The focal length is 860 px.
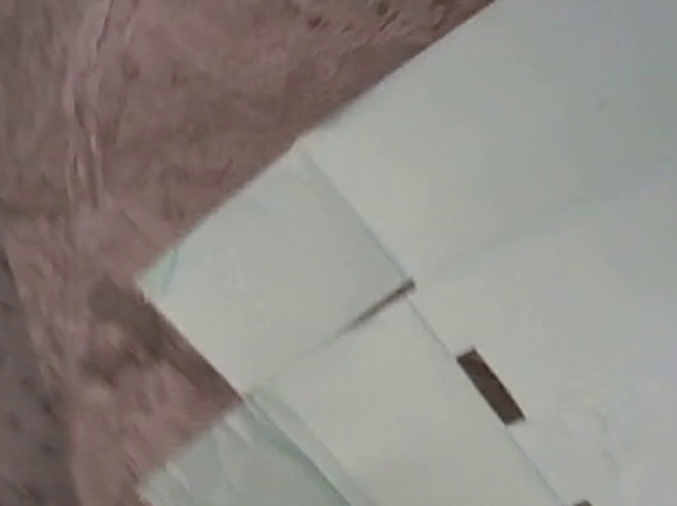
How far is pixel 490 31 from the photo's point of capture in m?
0.139

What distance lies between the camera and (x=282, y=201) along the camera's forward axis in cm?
16.6

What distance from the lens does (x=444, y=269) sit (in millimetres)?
166

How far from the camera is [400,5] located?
283 millimetres

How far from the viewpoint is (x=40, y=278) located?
1.831ft

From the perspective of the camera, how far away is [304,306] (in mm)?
175

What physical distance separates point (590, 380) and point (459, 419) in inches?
1.18

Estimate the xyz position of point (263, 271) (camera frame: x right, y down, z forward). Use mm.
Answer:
(-15, 4, 171)

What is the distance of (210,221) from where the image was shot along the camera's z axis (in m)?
0.168

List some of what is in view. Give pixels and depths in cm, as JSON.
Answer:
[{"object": "paper box", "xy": [660, 295], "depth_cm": 15.4}]

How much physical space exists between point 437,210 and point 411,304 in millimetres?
23

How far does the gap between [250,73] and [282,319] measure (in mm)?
193

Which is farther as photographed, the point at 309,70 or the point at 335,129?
the point at 309,70

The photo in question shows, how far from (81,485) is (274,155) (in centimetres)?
34.3

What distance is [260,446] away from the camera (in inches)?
7.56

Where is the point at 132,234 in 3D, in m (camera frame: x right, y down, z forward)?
(-0.109, -0.009, 0.449)

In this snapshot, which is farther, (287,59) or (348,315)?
(287,59)

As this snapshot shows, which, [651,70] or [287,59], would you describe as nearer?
[651,70]
